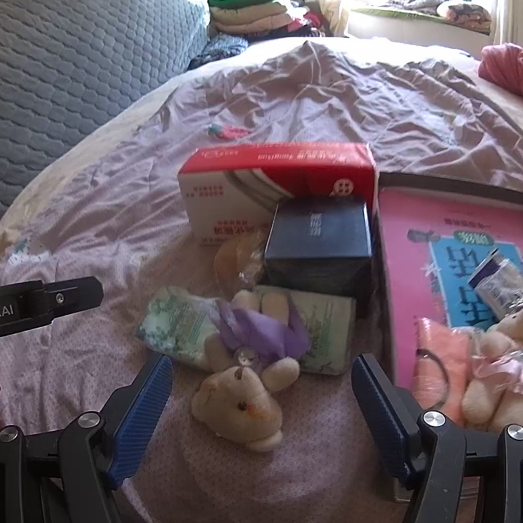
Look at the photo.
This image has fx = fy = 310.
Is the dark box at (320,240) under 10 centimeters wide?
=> yes
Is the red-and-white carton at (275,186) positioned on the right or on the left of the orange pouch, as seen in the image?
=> left
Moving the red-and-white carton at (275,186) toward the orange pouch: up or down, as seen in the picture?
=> down
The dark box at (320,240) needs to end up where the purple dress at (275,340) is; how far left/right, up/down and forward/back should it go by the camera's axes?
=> left by 3.2 centimeters, down by 6.3 centimeters and back by 2.8 centimeters
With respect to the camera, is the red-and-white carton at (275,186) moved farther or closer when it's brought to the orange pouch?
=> closer
